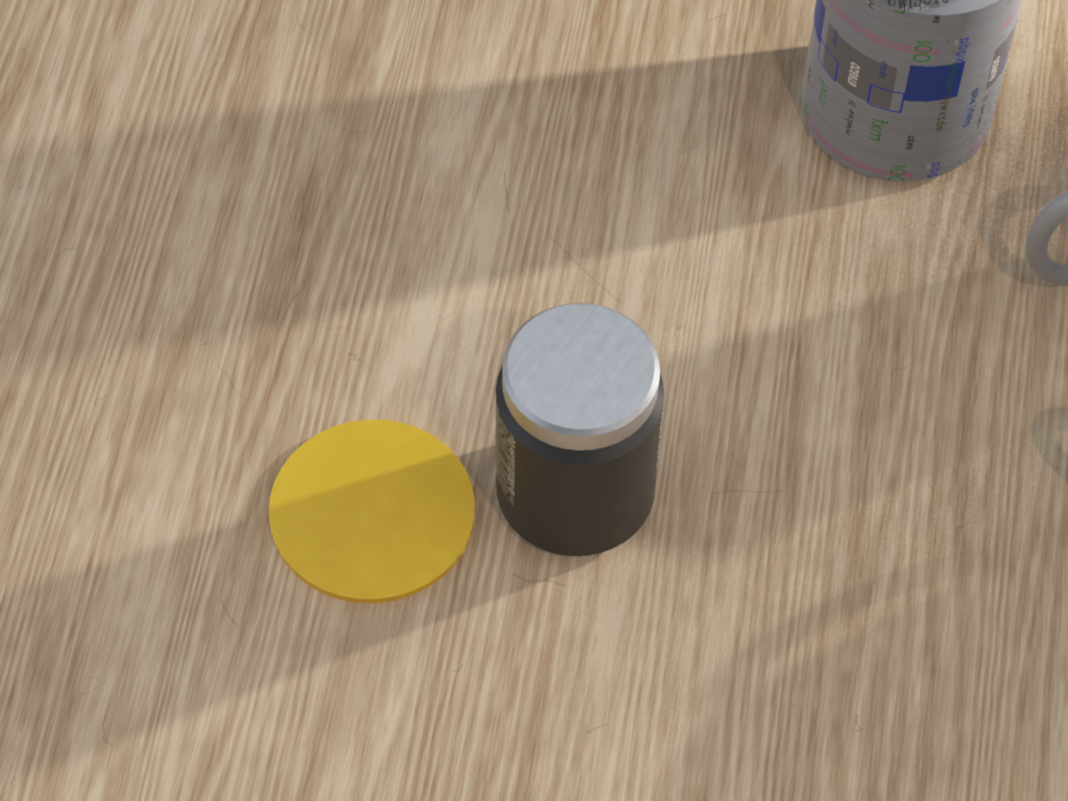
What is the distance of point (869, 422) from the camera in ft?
3.896

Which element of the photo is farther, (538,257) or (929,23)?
(538,257)

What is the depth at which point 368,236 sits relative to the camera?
123.7 centimetres

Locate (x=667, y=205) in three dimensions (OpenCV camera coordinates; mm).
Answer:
(62, -90, 1247)

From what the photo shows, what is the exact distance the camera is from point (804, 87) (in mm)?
1262

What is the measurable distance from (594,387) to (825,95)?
232 mm

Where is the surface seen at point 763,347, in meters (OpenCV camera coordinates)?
(0.102, -0.024, 1.207)

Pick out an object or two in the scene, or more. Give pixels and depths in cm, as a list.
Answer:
- coaster (371, 511): 115.7 cm

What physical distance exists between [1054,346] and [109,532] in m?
0.426

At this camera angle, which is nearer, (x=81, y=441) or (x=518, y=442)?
(x=518, y=442)

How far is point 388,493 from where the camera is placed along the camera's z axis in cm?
116.2

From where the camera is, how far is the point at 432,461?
1170 mm

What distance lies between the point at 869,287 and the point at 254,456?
11.32 inches

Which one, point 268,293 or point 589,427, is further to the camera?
point 268,293

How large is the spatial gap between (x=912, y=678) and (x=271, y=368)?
1.026 feet

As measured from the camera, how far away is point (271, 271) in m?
1.226

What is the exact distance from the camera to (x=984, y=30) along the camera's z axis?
116.5 cm

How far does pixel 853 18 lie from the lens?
1171 mm
